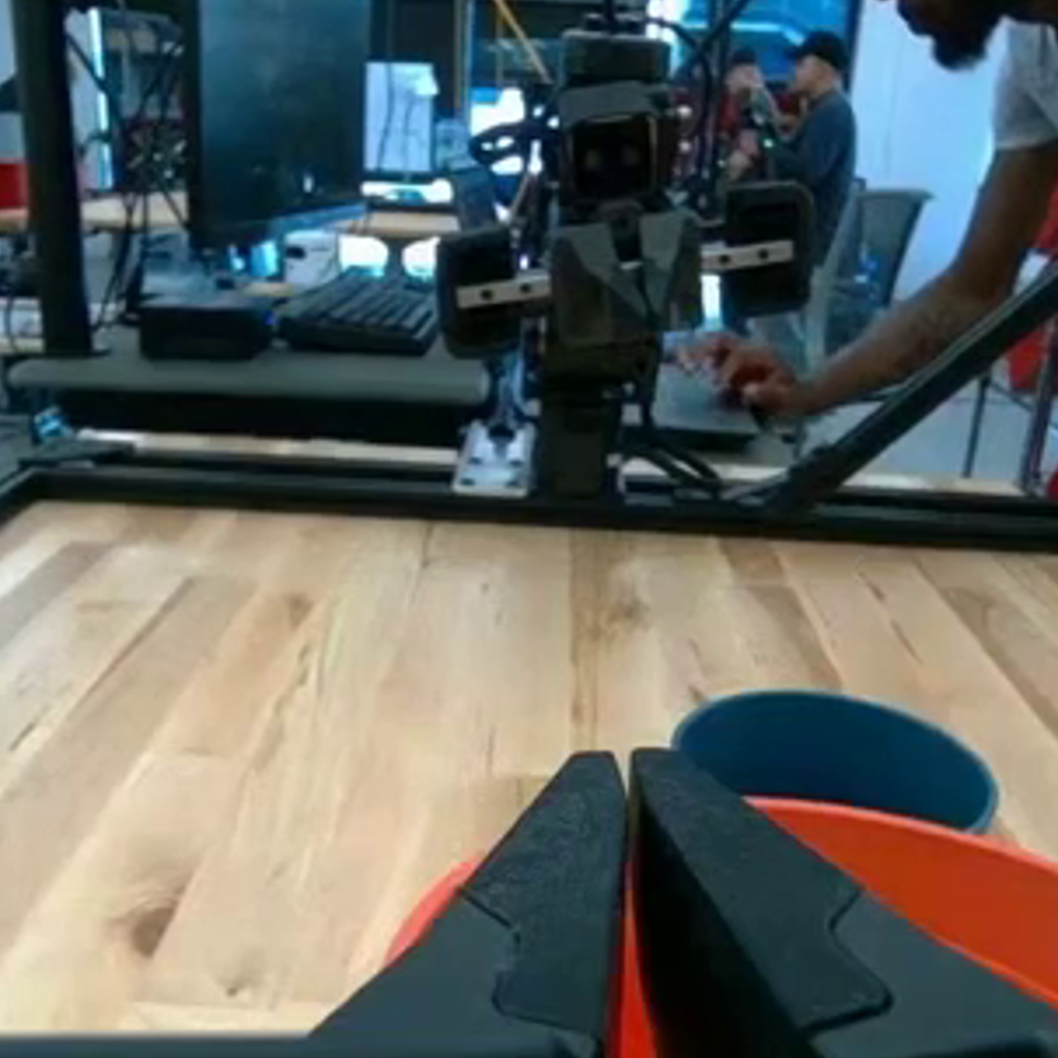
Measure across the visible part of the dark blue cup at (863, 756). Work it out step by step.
Physical span ≈ 7.8 cm
Opposite edges: (680, 726), (994, 778)
Span in pixels = sqrt((994 - 680)^2 + (778 - 726)^2) = 318 px
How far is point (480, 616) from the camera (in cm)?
61.7
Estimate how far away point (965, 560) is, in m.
0.735
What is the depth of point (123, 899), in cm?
37.9
